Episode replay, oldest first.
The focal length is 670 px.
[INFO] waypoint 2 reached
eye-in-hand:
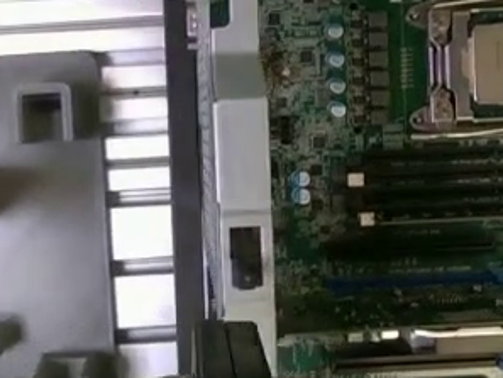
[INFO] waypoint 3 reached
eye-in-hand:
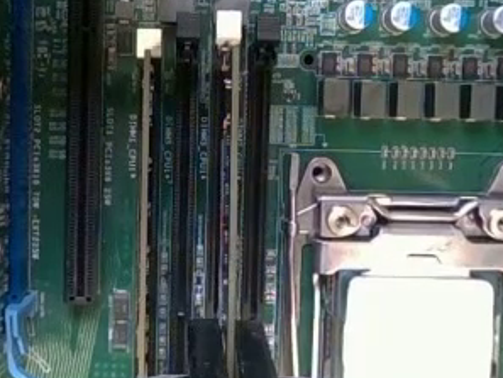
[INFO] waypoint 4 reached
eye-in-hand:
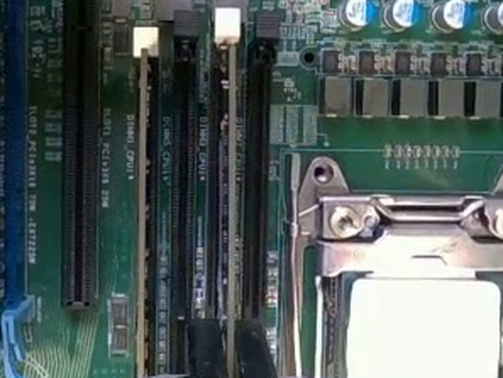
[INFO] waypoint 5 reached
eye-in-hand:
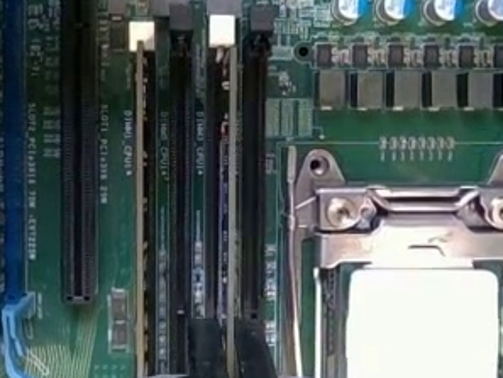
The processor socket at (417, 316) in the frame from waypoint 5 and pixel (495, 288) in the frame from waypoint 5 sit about 0.9 inches from each other.
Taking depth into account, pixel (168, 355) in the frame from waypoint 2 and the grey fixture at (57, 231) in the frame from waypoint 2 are 3.8 inches apart.
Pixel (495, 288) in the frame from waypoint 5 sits 7.8 inches from the camera.
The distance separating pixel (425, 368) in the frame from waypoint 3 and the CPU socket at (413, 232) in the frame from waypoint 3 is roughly 1.5 inches.
